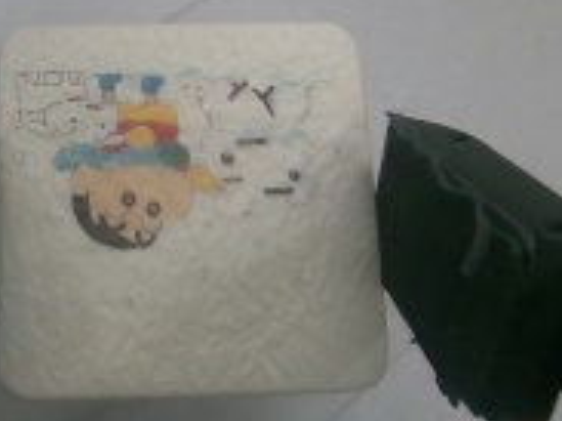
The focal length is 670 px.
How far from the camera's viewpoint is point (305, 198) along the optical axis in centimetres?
10.0

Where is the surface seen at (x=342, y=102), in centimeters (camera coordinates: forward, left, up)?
(10.3, -0.8, 1.6)

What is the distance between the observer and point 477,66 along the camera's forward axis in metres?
0.184

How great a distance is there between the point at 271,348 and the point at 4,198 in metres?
0.045

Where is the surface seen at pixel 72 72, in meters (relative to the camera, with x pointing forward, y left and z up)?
(0.096, 0.031, 0.021)

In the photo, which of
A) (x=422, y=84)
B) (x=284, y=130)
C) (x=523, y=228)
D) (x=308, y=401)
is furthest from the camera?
(x=422, y=84)

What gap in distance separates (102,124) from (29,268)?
24 mm

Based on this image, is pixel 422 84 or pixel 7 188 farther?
pixel 422 84

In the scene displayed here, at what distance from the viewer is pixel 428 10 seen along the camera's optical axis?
188 millimetres

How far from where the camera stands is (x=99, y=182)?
93mm

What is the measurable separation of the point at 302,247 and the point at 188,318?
0.064 feet

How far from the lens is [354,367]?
0.330ft

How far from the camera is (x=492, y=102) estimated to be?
0.180 meters

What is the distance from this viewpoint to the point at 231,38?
0.101 m

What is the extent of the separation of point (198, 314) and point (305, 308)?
1.6 centimetres

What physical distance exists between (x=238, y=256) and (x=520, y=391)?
0.128 ft

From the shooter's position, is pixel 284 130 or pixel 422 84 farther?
pixel 422 84

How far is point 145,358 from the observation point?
0.309 ft

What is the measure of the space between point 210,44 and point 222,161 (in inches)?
0.71

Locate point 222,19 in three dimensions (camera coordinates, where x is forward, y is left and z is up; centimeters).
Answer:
(16.9, 1.5, 4.8)

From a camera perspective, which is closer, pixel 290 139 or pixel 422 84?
pixel 290 139

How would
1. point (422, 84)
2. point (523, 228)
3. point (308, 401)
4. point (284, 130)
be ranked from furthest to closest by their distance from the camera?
point (422, 84) → point (308, 401) → point (284, 130) → point (523, 228)

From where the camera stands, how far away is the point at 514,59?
18.8 cm
